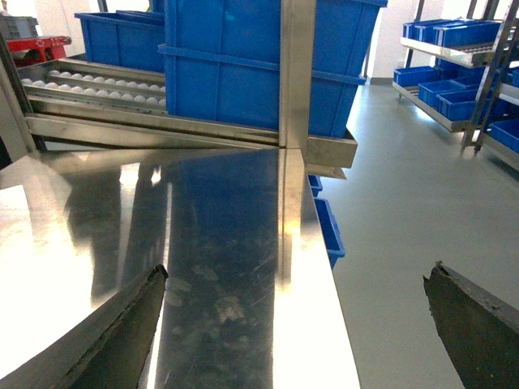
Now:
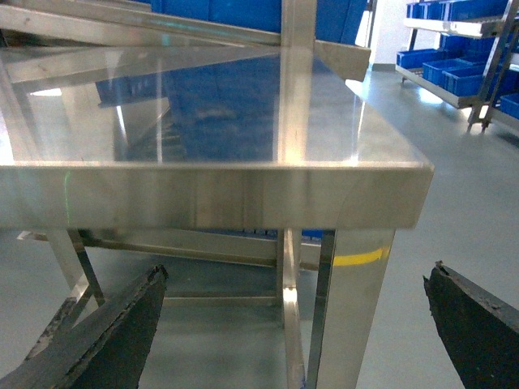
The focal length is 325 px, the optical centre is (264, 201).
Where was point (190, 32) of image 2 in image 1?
[201, 133]
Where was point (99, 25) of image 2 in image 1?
[123, 131]
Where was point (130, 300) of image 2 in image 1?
on the gripper
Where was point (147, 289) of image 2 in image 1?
on the gripper
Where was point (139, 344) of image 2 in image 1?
on the gripper
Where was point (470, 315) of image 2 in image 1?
on the gripper
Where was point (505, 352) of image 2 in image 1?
on the gripper
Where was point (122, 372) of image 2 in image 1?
on the gripper
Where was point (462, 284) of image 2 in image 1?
on the gripper
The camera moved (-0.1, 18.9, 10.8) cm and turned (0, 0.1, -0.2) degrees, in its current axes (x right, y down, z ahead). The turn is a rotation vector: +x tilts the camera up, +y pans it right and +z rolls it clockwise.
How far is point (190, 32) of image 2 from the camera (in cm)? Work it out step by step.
Match in image 1: (201, 133)
Lens distortion: small
Corrected for the turn = (201, 133) rotated by (0, -0.1, 0.2) degrees = (201, 133)
Disparity in y = 133 - 32 = 101 px
Pixels from centre = 133 - 201 = -68 px
Depth = (focal length * move down - pixels from centre * move ahead) / disparity = (325 * 18.9 - (-68) * 10.8) / 101 = (6142.5 - (-734.4)) / 101 = 6876.9 / 101 = 68.1 cm
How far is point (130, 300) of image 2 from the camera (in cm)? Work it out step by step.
Match in image 1: it moves with the camera, so can't triangulate
Depth by eye: about 8.3 cm
